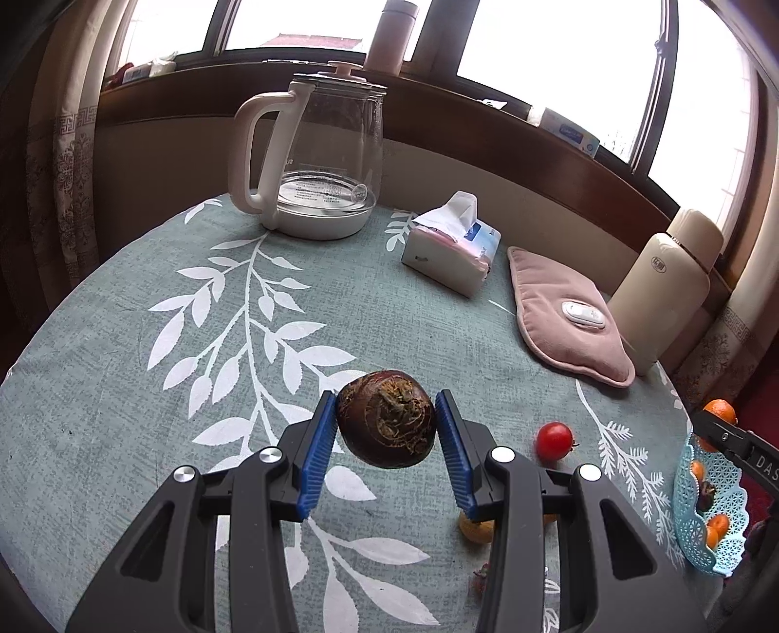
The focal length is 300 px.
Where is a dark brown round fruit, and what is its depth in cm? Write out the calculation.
Location: (385, 416)
Edge pixels: (340, 429), (433, 410)
Size in the image = sqrt((433 - 340)^2 + (429 - 410)^2) = 95 px
Physical size ≈ 3.6 cm
Distance = focal length * physical size / size in the image = 300 * 3.6 / 95 = 11.4 cm
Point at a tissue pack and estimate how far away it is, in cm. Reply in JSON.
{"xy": [450, 247], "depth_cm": 29.9}
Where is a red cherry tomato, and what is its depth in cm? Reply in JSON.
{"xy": [555, 438], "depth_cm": 17.7}
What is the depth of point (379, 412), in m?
0.106
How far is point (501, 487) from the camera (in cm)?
6.6
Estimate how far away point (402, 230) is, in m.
0.397
